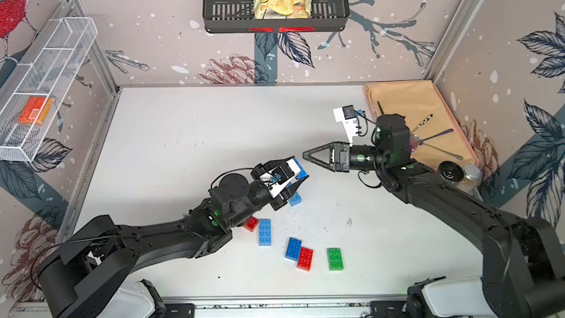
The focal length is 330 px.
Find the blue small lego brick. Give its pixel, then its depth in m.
(294, 246), 0.841 m
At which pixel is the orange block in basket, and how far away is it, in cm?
(35, 111), 72.2 cm
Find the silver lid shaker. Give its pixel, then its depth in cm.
(472, 172), 86.8 cm
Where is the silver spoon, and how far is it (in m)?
(416, 139), 1.056 m
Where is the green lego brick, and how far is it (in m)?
(335, 262), 0.815 m
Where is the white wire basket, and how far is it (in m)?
(14, 125), 0.719 m
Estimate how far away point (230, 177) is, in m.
0.629
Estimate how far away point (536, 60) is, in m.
0.794
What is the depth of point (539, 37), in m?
0.782
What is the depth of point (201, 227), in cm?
63.1
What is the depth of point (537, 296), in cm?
42.7
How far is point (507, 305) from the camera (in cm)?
43.7
